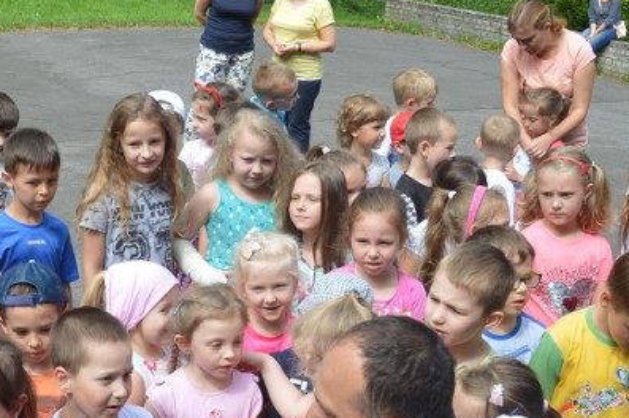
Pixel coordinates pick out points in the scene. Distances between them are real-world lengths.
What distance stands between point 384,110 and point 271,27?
2675mm

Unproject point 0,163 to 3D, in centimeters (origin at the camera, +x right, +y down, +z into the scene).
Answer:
(-170, -25, 555)

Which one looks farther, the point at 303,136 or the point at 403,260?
the point at 303,136

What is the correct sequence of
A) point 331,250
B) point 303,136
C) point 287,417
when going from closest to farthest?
point 287,417 → point 331,250 → point 303,136

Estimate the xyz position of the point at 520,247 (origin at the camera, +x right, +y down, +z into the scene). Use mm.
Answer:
(893, 175, 4687)

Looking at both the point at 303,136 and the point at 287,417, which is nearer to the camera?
the point at 287,417

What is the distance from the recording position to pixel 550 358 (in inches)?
159

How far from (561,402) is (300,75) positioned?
5767 mm

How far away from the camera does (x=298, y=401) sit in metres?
3.93

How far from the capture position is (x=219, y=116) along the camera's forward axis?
647 centimetres

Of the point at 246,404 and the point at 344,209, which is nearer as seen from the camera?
the point at 246,404

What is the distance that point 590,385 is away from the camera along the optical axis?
4.03m

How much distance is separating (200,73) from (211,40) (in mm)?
331

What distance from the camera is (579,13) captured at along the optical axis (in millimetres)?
21099

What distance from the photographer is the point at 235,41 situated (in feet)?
32.3

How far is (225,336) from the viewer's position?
12.5ft

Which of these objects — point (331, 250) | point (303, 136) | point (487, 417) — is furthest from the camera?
point (303, 136)

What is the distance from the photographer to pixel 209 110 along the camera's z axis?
6.99m

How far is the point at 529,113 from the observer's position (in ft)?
23.4

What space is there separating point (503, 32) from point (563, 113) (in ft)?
47.1

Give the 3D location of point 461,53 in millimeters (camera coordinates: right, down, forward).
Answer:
(2722, -2906, 20233)

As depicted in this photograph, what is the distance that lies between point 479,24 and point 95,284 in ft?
60.2

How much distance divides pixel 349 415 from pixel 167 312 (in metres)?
1.89
